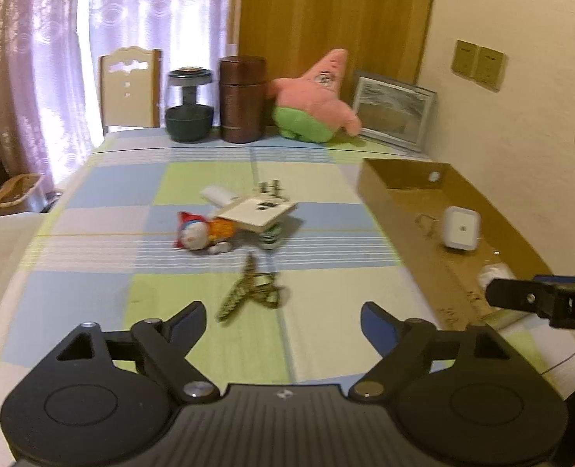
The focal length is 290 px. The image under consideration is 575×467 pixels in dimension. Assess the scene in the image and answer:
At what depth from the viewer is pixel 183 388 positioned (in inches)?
2.31

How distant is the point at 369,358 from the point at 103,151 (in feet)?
2.25

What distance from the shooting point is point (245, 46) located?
59.0 cm

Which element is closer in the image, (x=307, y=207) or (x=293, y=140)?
(x=307, y=207)

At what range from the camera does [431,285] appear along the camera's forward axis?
0.33 metres

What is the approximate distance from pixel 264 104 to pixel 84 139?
4.529 feet

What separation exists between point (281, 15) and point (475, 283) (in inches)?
27.16

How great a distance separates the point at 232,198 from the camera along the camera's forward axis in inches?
17.69

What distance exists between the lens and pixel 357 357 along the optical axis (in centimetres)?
28.0

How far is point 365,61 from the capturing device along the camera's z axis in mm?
657

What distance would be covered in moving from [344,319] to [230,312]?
0.421 ft

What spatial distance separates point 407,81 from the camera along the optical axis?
27.89 inches

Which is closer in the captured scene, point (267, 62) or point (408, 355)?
point (408, 355)

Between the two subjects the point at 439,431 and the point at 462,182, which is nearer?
the point at 439,431

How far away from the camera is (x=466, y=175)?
57.6 cm

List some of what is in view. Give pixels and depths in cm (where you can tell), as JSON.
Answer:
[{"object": "cream flat box", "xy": [257, 213], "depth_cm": 39.9}, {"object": "chair", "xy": [131, 90], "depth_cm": 108.5}, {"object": "white block", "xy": [218, 194], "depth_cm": 45.8}, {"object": "gold wire ornament", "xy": [249, 293]}, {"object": "dark glass jar", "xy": [189, 104]}, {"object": "pink star plush", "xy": [318, 96], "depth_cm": 59.3}]

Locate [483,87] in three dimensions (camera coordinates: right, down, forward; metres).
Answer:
(0.434, -0.324, 0.474)

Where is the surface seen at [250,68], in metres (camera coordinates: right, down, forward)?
(-0.078, -0.355, 0.551)
